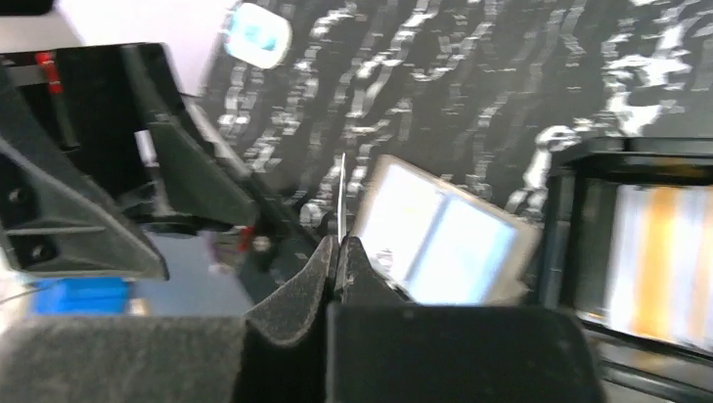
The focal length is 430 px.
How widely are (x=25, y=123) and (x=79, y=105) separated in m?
0.039

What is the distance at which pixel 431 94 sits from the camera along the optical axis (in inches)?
15.30

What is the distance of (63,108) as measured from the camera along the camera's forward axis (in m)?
0.213

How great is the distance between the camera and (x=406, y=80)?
0.408 meters

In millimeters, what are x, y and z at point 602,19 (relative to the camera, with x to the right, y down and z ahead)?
(178, -132, 298)

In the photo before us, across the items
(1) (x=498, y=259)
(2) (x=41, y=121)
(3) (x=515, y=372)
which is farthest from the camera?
(1) (x=498, y=259)

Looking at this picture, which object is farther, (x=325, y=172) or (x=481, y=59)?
(x=325, y=172)

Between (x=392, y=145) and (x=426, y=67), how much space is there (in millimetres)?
79

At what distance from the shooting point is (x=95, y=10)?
0.613 m

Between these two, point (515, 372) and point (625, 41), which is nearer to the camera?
point (515, 372)

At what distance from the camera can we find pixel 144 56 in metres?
0.237

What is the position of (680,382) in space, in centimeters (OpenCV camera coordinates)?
(16.1, 9.0, 20.7)

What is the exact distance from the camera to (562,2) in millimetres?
317

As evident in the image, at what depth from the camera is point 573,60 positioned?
310 millimetres

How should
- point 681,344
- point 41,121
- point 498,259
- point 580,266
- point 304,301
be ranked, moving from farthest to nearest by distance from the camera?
point 498,259 → point 580,266 → point 681,344 → point 41,121 → point 304,301

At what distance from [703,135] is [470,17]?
0.658 ft

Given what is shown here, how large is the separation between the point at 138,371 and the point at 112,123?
0.241 metres

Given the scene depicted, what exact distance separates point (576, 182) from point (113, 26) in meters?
0.676

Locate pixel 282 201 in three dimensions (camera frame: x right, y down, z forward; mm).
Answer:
(-89, -1, 510)

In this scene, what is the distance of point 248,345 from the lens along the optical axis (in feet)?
0.132

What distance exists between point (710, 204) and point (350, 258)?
0.812 feet

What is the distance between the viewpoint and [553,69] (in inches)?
12.55
